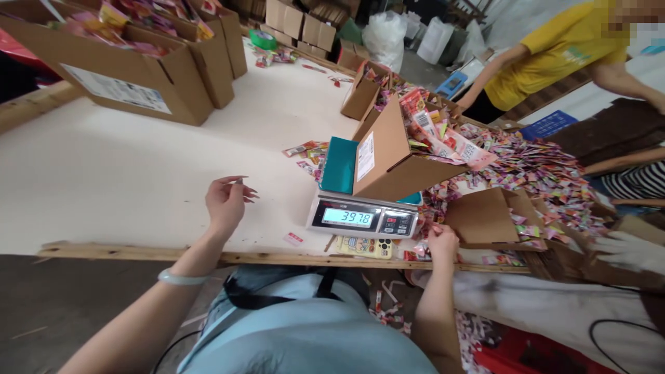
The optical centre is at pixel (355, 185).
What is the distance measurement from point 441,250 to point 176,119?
0.77 metres

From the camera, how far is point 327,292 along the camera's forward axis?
1.038 feet

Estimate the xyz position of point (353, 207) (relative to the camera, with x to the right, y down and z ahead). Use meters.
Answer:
(-0.004, 0.067, 0.382)

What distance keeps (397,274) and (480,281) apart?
498 mm

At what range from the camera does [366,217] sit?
1.286 feet

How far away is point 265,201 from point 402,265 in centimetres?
39.6

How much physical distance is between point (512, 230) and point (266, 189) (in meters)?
0.61

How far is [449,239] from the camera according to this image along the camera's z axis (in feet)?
1.34

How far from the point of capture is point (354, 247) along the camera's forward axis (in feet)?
1.31

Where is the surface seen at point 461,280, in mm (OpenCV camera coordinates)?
(485, 577, 753)

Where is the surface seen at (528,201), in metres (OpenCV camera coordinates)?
(0.503, 0.060, 0.478)

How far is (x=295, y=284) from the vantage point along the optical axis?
32.3cm

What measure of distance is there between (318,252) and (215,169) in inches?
14.45

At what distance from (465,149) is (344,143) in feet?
0.94

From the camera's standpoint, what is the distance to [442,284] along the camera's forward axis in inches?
14.11

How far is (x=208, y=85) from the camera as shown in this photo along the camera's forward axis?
415 mm

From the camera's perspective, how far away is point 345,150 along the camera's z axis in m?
0.43

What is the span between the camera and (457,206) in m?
0.53
